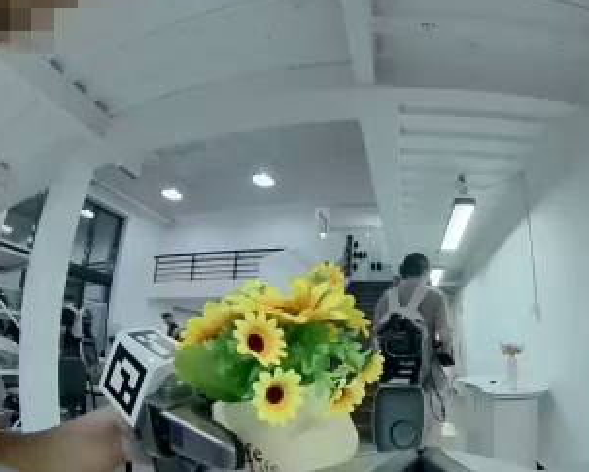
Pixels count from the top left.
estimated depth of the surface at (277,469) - 7 in
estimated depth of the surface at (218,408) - 8 in
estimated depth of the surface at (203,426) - 8 in
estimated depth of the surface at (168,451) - 8 in
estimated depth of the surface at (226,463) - 7 in
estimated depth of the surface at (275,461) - 7 in
